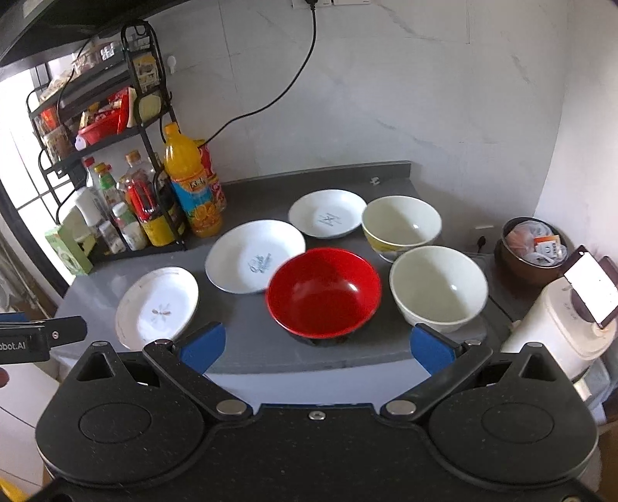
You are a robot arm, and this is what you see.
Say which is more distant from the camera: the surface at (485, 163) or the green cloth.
not in frame

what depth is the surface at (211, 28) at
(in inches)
18.3 inches

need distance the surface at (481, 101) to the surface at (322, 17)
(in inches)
18.1 inches

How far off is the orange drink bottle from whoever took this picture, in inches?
22.4 inches

